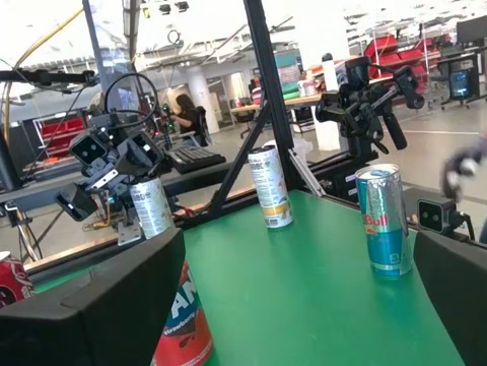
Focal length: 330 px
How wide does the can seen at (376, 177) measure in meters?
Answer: 0.05 meters
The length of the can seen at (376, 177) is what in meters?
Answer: 0.14 meters
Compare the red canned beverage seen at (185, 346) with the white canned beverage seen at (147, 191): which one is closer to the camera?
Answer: The red canned beverage
